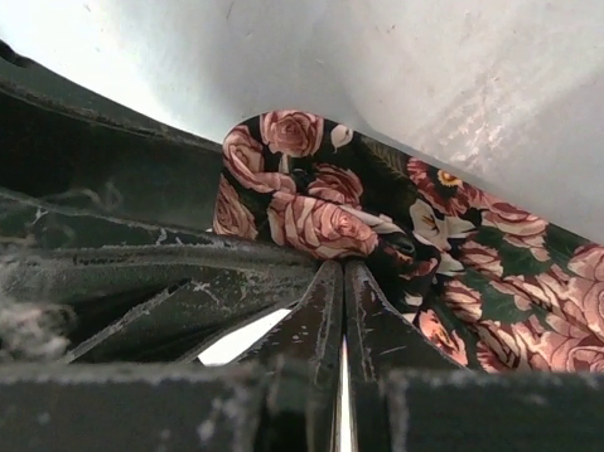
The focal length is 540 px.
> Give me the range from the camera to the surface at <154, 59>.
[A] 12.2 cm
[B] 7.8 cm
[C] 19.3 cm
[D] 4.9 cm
[C] 19.3 cm
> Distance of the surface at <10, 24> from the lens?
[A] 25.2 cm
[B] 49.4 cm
[A] 25.2 cm
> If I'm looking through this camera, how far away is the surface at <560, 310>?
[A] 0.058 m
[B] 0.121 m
[B] 0.121 m
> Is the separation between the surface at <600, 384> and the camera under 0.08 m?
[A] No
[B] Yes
[B] Yes
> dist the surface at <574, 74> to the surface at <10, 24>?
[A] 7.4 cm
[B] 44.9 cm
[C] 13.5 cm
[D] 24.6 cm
[D] 24.6 cm
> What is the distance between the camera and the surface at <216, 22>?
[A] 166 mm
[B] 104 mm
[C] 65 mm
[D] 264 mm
[A] 166 mm
